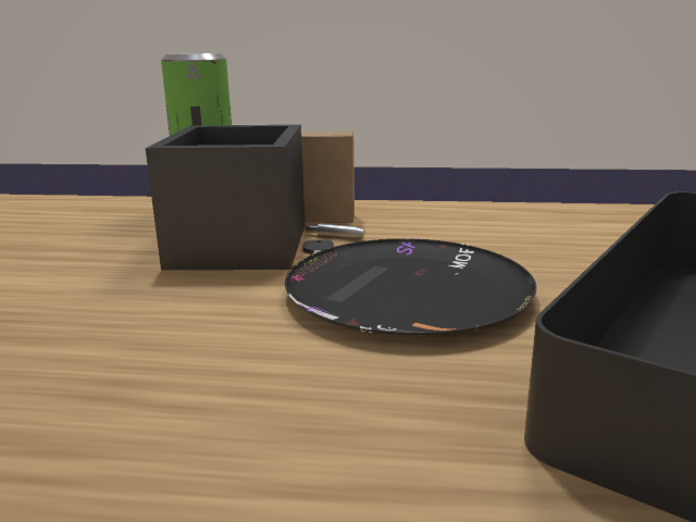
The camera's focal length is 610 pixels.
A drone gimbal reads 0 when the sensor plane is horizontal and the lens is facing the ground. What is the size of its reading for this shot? 70 degrees
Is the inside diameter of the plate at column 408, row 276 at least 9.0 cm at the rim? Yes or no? yes
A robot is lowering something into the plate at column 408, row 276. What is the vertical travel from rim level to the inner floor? 0.8 cm
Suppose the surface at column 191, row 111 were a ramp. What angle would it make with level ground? 90 degrees
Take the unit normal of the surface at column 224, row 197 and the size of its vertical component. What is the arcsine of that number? 0 degrees
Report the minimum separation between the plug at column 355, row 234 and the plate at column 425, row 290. 2.9 cm
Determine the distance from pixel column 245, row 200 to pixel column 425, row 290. 12.9 cm
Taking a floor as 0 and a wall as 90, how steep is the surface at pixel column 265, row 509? 0 degrees
